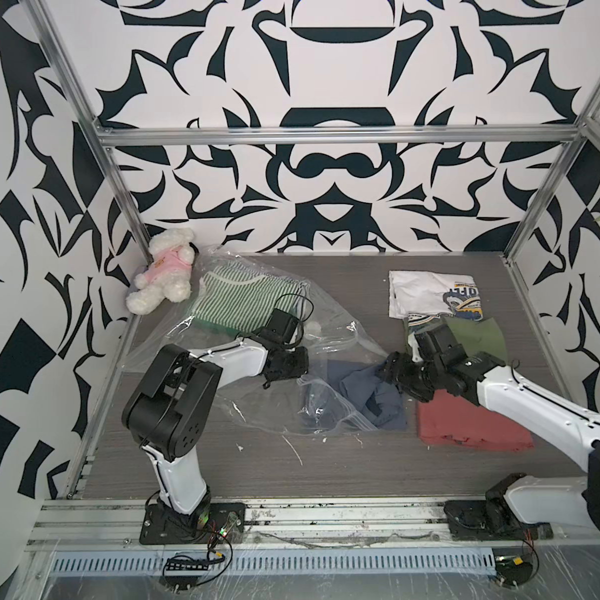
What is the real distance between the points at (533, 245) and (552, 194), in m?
0.165
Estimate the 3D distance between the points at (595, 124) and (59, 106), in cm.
122.7
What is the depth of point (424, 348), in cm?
70.1
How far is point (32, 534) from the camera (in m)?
0.741
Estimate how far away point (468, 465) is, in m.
0.829
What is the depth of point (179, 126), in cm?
94.2
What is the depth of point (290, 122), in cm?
94.8
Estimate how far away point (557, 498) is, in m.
0.538
